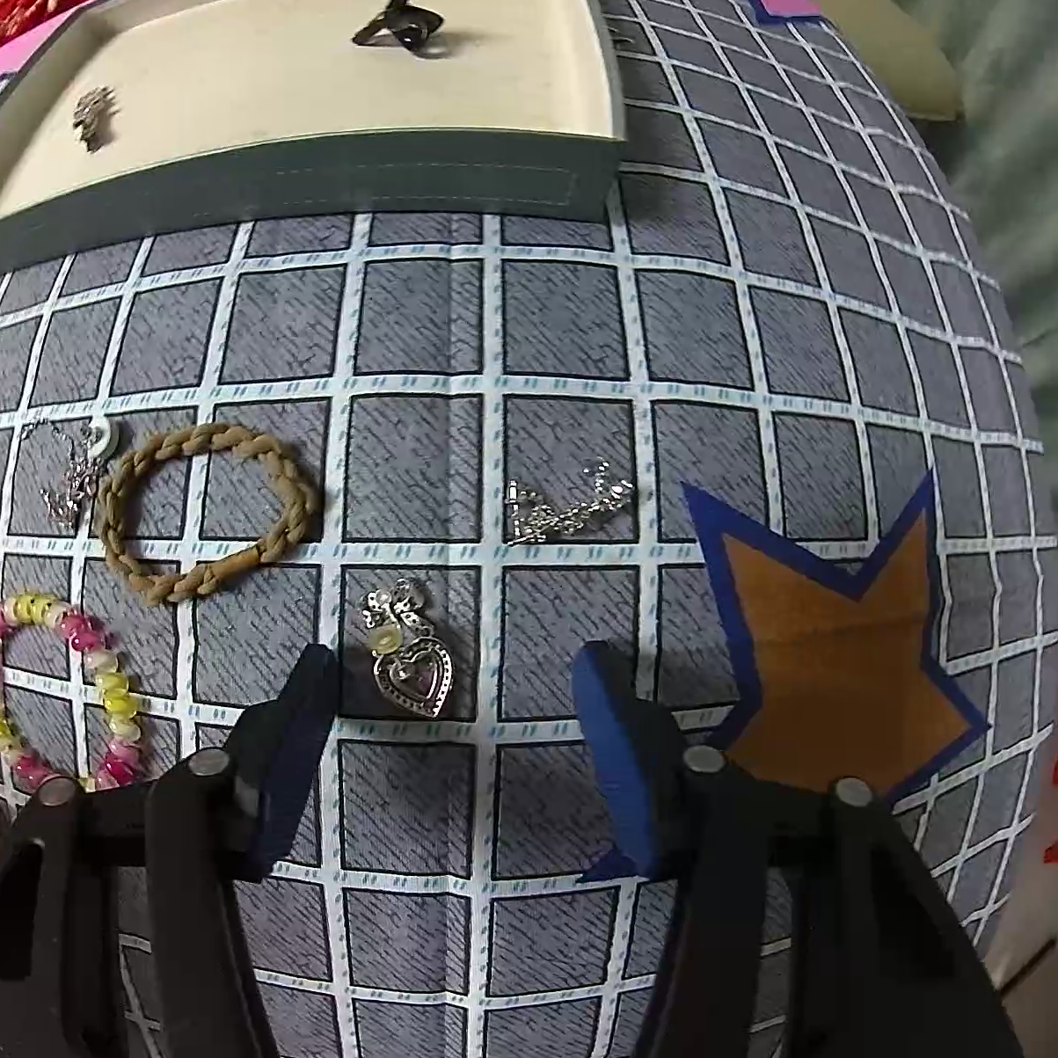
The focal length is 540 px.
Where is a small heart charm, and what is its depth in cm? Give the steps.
Pixel: (415, 676)
Endpoints: (381, 656), (450, 687)
Apparent size = sqrt((450 - 381)^2 + (687 - 656)^2) = 76 px
True size: about 1.8 cm
Distance from the camera = focal length * true size / apparent size = 540 * 1.8 / 76 = 12.8 cm
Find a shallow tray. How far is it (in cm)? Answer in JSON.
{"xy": [249, 109], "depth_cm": 15.2}
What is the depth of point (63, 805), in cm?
5.9
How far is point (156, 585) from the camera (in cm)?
12.4
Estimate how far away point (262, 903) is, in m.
0.12
